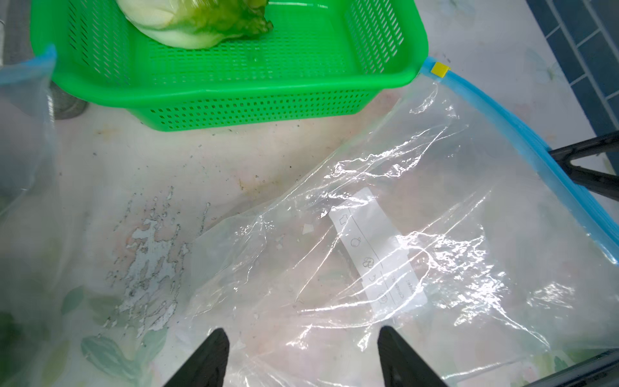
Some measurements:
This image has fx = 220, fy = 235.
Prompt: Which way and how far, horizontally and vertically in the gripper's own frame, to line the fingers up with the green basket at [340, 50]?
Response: Right 0.060 m; up 0.140 m.

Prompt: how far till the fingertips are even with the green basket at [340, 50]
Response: 0.343 m.

